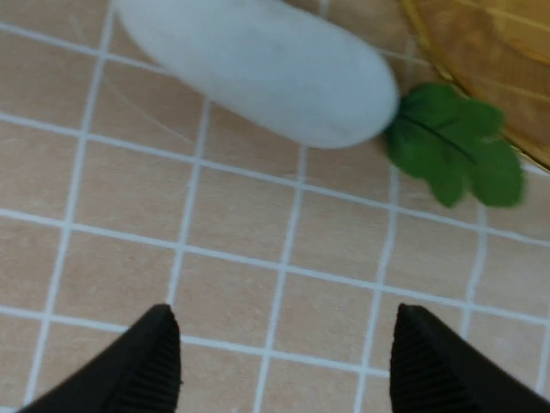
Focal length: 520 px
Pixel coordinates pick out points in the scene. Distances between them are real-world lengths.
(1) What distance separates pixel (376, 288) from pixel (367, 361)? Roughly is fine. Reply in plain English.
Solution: Estimated: 4cm.
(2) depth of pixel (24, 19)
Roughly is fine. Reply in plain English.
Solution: Maybe 23cm.
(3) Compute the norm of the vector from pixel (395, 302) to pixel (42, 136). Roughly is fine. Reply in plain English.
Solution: My estimate is 19cm.
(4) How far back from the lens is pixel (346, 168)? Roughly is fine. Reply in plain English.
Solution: I'd say 27cm.
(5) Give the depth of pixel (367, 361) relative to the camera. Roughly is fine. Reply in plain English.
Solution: 26cm, roughly.
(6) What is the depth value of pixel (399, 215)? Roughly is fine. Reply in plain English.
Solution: 27cm.
